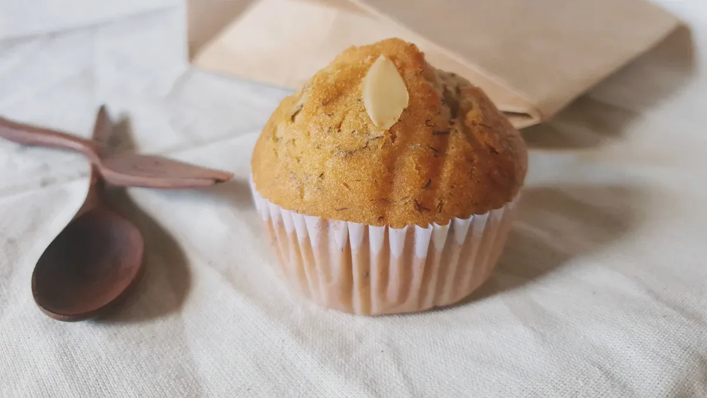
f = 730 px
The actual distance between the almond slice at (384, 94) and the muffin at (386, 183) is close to 21 millimeters.
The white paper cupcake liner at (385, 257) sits 181 millimeters from the camera.
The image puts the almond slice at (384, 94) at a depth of 173 millimeters.
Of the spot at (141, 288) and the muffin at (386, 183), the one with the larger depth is the spot at (141, 288).
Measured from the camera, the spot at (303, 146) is 179 millimeters away.
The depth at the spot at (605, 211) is 223 millimeters.
